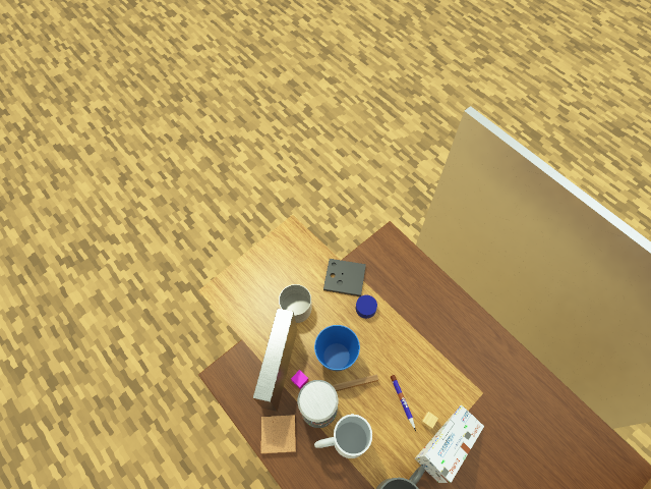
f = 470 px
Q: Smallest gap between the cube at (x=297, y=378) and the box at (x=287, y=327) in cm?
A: 1.4
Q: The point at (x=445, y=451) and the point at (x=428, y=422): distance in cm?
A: 8.3
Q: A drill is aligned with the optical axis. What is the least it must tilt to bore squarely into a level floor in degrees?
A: 27
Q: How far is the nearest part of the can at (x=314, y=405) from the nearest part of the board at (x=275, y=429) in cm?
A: 1.2
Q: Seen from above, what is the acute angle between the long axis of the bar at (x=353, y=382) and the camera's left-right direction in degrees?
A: 13
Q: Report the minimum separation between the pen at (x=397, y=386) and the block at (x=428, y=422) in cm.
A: 1.4
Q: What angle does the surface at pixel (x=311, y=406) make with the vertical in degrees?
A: 90
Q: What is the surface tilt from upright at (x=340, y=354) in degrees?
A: 90
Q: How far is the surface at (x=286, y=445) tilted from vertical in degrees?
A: 90
